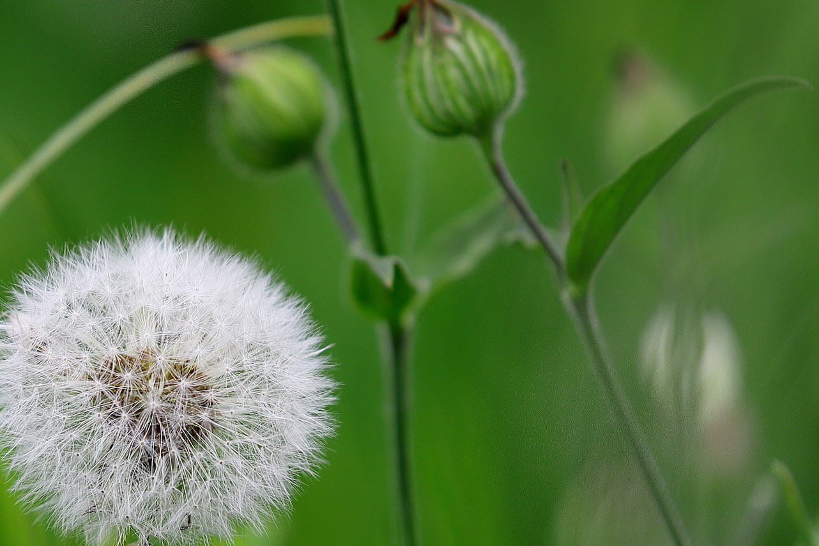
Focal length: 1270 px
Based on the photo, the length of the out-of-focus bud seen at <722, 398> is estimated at 26 mm.
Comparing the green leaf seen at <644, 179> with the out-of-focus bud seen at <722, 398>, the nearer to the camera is the green leaf.
